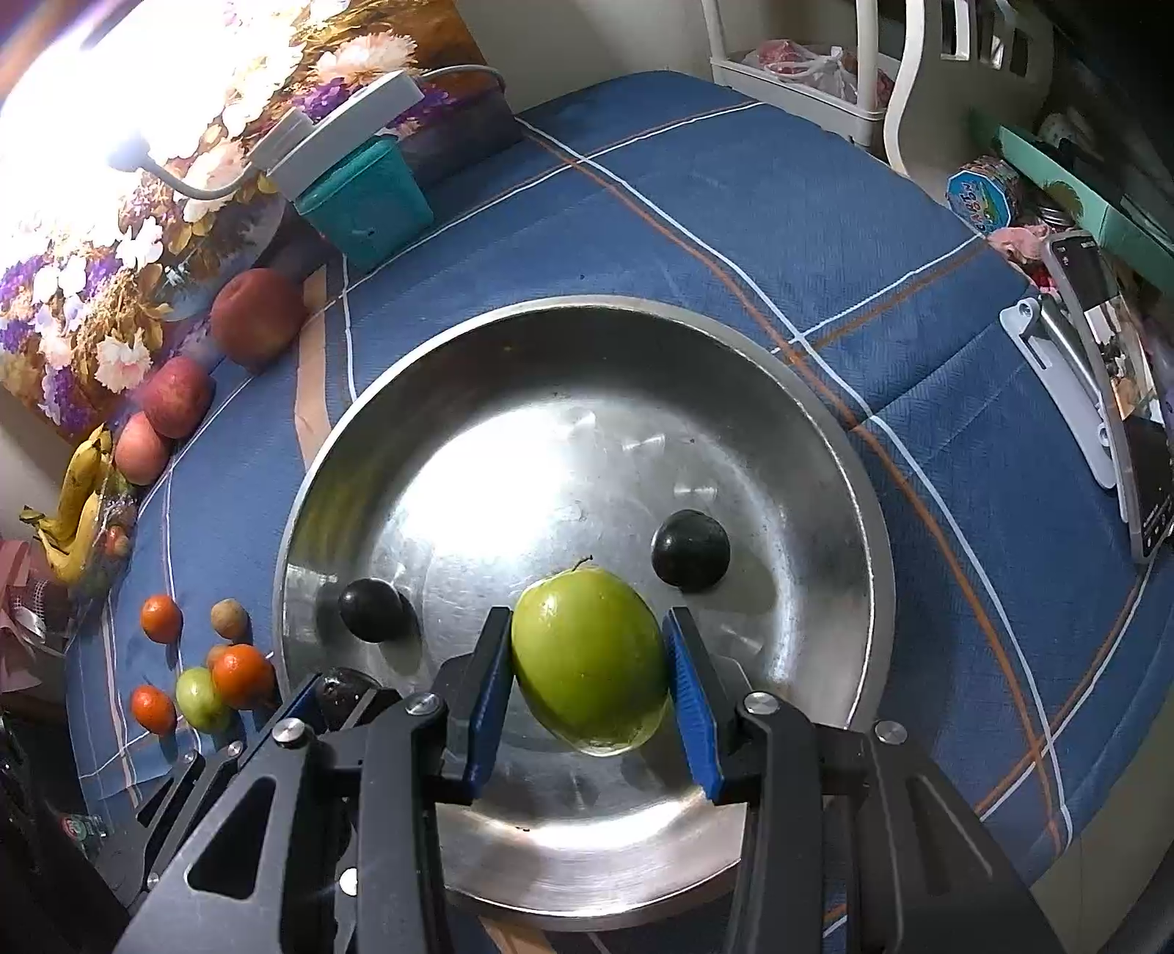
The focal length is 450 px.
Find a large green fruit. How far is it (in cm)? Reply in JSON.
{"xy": [588, 654], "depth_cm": 9.7}
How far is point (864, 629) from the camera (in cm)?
11.0
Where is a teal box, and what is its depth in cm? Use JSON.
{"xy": [368, 207], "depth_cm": 23.6}
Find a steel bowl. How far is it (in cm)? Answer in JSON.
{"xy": [536, 439], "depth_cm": 19.2}
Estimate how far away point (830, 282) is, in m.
0.181
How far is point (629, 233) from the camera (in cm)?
22.1
